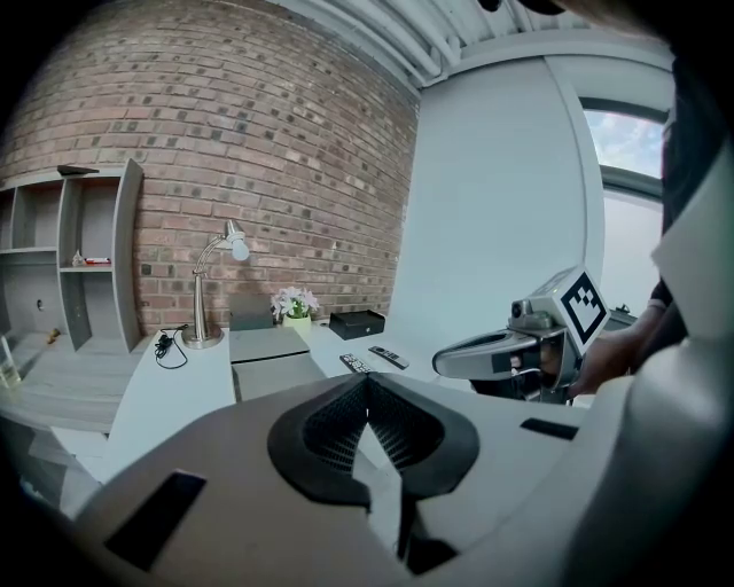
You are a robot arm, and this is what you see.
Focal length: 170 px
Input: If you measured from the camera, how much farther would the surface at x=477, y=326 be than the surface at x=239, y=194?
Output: 29.9 centimeters.
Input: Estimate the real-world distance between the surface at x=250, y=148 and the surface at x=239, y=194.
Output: 19.9 centimeters.
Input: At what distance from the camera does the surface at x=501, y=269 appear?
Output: 74.4 centimeters.
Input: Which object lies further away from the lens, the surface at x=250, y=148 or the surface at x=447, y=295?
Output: The surface at x=447, y=295.
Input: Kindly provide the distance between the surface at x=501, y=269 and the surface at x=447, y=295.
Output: 32.9 centimeters.
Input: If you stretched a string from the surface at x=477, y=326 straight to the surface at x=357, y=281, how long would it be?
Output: 72.5 centimeters.
